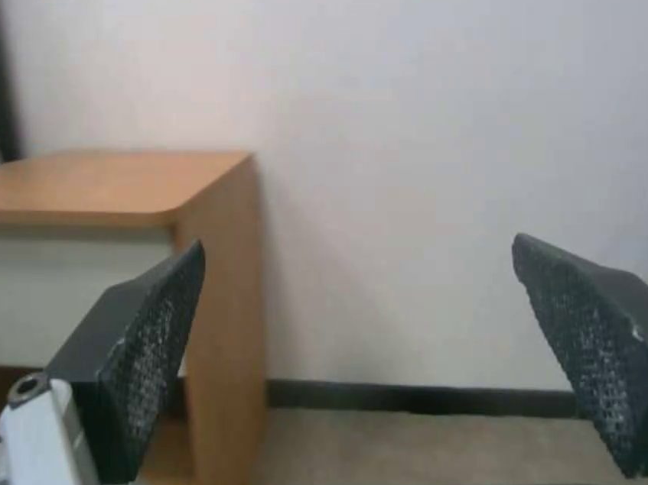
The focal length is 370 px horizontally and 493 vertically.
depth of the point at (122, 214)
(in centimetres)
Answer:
38.7 cm
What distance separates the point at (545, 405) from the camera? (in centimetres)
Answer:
81.9 cm
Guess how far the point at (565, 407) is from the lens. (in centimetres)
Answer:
81.7 cm
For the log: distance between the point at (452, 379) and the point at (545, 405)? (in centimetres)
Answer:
21.3 cm
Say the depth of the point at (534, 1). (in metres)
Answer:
0.612 m
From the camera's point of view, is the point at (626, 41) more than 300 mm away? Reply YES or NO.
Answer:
YES
